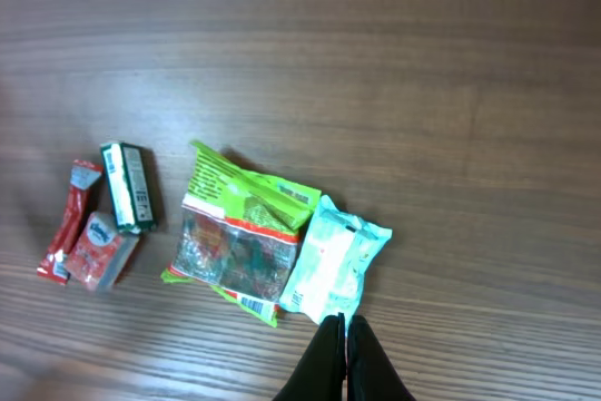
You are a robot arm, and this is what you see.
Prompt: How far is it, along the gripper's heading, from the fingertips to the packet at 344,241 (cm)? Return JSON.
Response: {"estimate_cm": 22.7}

